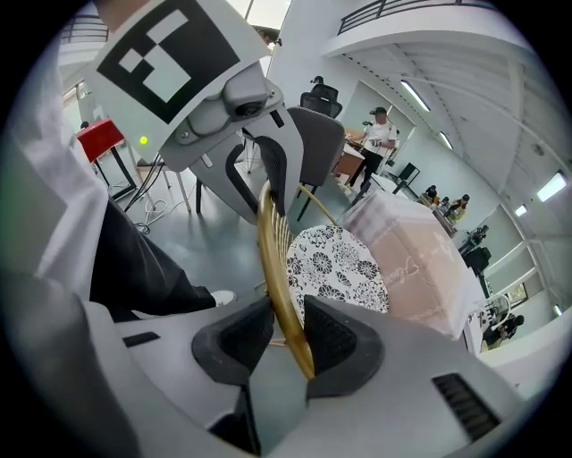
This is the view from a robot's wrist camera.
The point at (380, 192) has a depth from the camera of 19.8 in.
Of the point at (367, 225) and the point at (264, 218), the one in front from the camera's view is the point at (264, 218).
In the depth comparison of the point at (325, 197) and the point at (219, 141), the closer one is the point at (219, 141).
